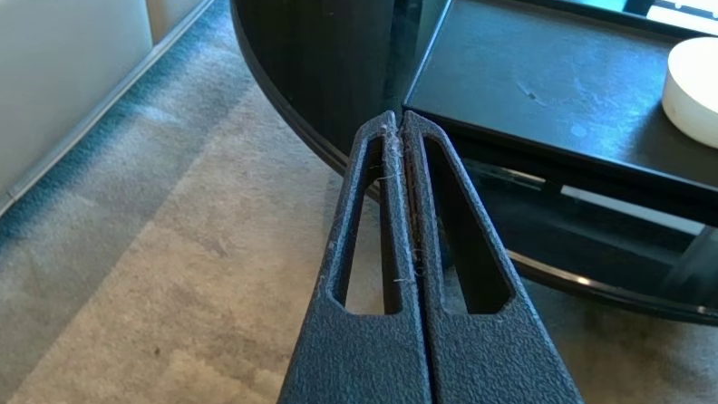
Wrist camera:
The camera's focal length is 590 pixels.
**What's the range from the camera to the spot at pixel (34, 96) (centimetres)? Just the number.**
79.6

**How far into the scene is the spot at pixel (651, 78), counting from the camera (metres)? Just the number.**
0.589

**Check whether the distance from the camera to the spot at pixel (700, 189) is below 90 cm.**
yes

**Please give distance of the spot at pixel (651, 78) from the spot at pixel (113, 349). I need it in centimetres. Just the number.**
75.8

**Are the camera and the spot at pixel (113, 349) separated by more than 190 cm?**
no

